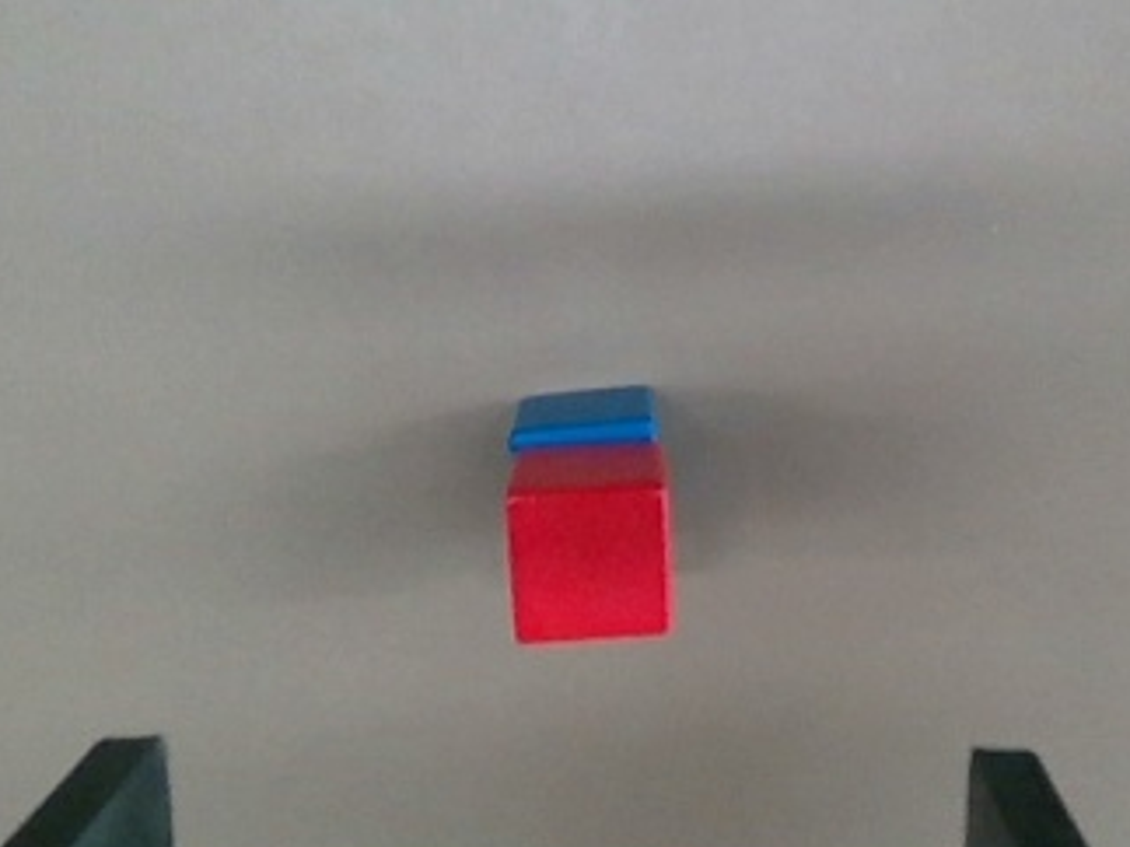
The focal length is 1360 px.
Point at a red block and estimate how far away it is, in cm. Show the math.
Pixel: (585, 505)
Edges: (584, 450), (594, 639)
Size in the image = √((594 - 584)² + (639 - 450)²) = 189 px
Actual size ≈ 5.9 cm
Depth = focal length · actual size / size in the image = 1360 · 5.9 / 189 = 42.5 cm
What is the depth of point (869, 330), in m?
0.50
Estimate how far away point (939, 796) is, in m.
0.53
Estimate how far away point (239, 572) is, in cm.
50.8
